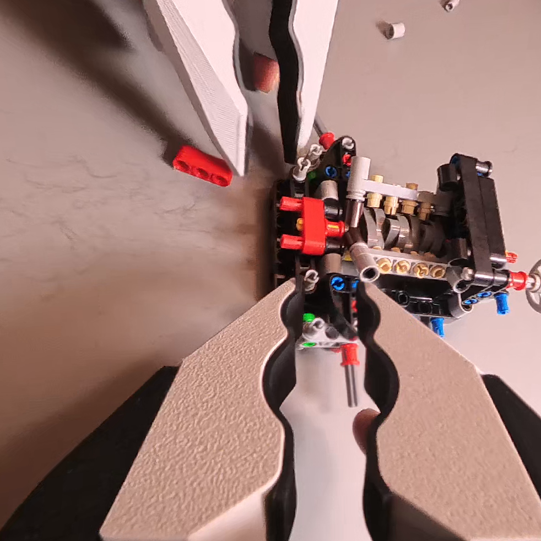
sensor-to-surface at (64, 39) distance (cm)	21
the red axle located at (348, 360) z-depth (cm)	16
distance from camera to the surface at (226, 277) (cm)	18
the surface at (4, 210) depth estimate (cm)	18
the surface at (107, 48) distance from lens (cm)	22
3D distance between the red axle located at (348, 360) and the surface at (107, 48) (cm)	17
